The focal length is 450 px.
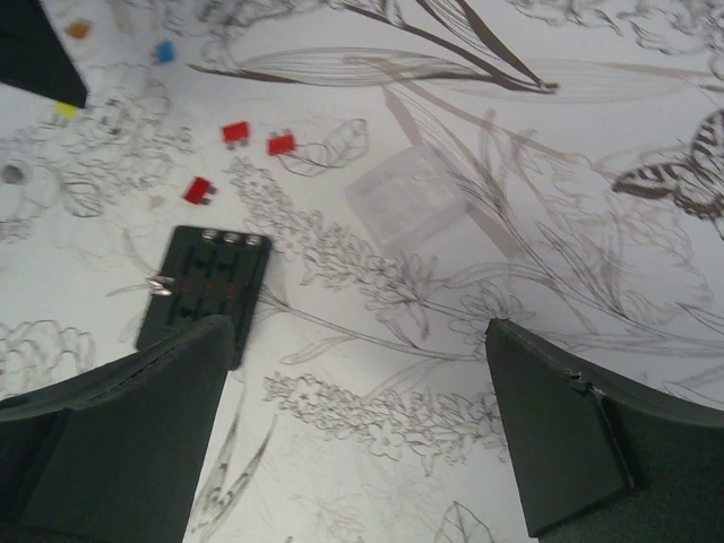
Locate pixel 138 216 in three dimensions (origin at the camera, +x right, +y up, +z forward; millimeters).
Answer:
(-159, 40, 309)

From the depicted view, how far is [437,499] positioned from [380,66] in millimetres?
283

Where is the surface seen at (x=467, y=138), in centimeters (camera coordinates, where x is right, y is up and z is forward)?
(6.7, 8.9, 29.1)

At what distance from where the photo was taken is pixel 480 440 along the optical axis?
233 mm

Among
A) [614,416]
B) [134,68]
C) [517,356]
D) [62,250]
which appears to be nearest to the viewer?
[614,416]

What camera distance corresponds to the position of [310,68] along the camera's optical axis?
12.93 inches

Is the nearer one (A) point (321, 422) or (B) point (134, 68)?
(A) point (321, 422)

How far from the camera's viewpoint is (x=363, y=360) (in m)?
0.255

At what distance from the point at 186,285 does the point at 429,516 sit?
0.610 ft

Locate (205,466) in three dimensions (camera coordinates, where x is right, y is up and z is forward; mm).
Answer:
(-90, -109, 249)

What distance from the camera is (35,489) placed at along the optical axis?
62 millimetres

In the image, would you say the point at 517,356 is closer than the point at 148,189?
Yes

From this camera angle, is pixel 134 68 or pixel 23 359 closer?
pixel 23 359

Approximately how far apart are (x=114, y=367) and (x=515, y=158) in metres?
0.256

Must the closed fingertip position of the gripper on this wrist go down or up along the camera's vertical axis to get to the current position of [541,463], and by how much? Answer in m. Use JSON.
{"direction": "down", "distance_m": 0.027}

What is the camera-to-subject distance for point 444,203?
27.8 centimetres

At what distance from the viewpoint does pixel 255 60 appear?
339 mm

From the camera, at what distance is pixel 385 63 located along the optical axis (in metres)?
0.320

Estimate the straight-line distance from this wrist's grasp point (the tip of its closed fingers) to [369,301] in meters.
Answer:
0.117

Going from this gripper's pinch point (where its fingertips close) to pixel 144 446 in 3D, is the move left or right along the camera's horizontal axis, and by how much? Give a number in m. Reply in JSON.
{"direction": "left", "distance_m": 0.040}

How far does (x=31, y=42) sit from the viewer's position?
0.701 feet

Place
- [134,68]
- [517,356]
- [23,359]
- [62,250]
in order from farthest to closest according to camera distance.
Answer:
[134,68]
[62,250]
[23,359]
[517,356]

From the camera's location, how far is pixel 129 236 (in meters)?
0.305

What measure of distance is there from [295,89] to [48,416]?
303mm

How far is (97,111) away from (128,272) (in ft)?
0.477

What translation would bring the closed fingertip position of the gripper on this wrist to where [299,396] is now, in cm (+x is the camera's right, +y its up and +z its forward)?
(-3.2, -5.2, 10.5)
